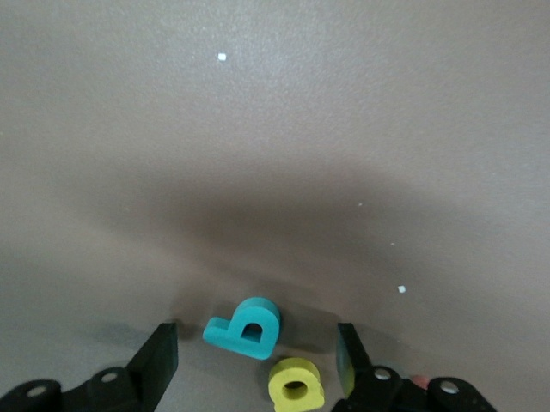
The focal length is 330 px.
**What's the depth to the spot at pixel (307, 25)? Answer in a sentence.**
Relative to the camera, the spot at pixel (307, 25) sits at a depth of 12.4cm.

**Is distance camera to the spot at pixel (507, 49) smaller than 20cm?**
Yes

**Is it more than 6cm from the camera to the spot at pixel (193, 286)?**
Yes

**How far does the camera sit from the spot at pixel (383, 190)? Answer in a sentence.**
The scene depth at the spot at pixel (383, 190) is 13.8cm.

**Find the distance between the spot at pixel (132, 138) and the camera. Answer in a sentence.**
The distance between the lens and the spot at pixel (132, 138) is 13.3cm.

